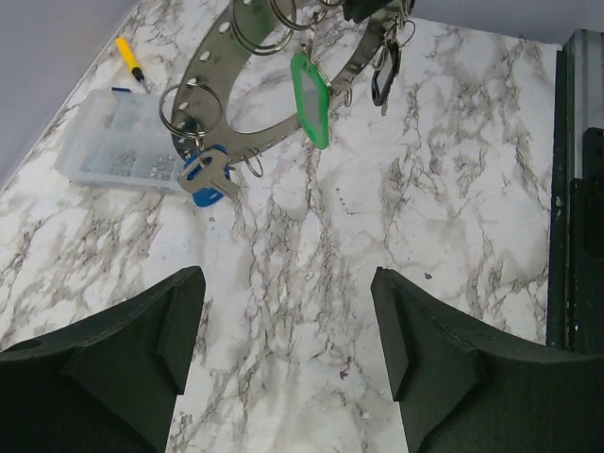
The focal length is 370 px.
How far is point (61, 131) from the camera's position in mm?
532

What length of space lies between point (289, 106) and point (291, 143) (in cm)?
6.9

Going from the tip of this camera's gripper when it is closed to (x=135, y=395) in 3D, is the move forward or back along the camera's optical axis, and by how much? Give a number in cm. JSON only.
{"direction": "back", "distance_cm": 5.9}

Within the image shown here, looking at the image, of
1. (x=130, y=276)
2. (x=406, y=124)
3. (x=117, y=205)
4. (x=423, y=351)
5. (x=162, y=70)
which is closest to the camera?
(x=423, y=351)

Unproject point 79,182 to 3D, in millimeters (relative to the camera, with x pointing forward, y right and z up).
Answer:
(496, -305, 66)

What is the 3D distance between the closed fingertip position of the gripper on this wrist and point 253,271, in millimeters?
302

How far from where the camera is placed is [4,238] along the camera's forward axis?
0.46 m

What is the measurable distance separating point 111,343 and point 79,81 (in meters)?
0.64

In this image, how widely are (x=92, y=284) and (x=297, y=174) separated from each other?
28.9 cm

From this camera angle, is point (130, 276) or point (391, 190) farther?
point (391, 190)

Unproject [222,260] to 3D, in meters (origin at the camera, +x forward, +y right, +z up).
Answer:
(0.449, -0.101, -0.036)

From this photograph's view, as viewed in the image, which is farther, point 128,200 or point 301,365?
point 128,200

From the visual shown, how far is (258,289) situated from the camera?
0.43 metres

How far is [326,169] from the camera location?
19.78 inches

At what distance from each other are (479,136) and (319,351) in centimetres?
37.6

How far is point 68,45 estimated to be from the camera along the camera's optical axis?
0.54 meters

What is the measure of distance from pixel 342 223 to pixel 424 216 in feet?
0.35

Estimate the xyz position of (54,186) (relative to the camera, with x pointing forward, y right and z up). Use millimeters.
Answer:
(494, -339, 60)

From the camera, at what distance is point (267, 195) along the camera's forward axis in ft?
1.59

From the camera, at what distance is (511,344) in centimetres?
7.4

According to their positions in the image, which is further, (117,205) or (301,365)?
(117,205)

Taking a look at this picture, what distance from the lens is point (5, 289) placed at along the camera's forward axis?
43.6 cm

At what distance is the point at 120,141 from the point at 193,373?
320 millimetres

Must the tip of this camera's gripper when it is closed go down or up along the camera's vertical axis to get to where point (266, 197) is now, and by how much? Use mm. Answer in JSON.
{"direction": "up", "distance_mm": 62}

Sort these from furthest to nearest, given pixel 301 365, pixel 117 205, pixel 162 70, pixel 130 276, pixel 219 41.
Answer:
pixel 162 70 > pixel 117 205 > pixel 130 276 > pixel 301 365 > pixel 219 41

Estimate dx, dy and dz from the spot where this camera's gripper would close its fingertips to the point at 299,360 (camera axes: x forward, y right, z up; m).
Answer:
(0.254, 0.001, -0.122)

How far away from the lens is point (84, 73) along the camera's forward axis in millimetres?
580
